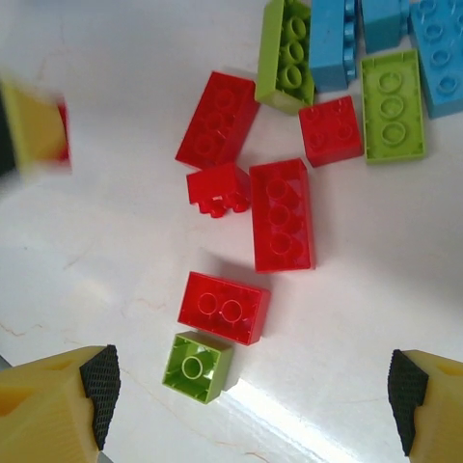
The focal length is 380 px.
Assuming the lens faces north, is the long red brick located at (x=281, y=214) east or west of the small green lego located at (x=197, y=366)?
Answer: east
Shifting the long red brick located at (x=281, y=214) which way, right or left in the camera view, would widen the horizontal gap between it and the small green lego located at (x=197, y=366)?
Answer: right
